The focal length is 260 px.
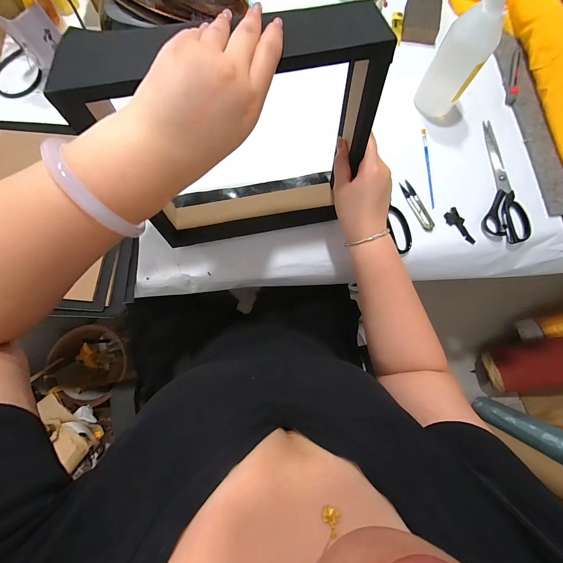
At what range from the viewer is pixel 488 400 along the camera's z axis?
3.273 feet

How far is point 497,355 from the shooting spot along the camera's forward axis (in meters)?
1.25

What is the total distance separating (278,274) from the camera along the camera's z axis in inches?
18.32

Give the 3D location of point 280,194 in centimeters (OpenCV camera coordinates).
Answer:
(-0.2, -15.1, 45.4)

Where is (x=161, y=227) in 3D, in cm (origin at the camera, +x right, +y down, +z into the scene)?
(-18.6, -8.3, 40.5)

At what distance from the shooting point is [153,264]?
45.0 cm

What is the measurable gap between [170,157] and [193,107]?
0.04m

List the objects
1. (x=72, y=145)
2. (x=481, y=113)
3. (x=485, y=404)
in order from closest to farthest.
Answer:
(x=72, y=145), (x=481, y=113), (x=485, y=404)

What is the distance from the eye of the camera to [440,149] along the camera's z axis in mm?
491

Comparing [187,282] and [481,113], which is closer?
[187,282]

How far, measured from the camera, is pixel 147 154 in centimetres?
18.8

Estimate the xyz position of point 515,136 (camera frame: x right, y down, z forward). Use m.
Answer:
(0.441, -0.273, 0.495)

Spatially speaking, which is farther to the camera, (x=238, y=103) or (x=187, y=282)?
(x=187, y=282)

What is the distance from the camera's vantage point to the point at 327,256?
45.4 centimetres

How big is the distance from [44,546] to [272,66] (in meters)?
0.34

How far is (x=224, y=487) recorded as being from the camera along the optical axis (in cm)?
18.1

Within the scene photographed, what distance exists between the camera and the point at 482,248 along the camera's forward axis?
46.0 cm

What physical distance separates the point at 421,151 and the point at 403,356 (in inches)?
15.21

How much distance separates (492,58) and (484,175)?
267mm

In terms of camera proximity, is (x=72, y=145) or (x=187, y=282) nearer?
(x=72, y=145)

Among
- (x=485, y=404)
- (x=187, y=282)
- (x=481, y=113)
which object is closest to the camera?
(x=187, y=282)

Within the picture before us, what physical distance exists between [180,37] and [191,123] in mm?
60

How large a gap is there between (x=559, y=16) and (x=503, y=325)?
3.298ft
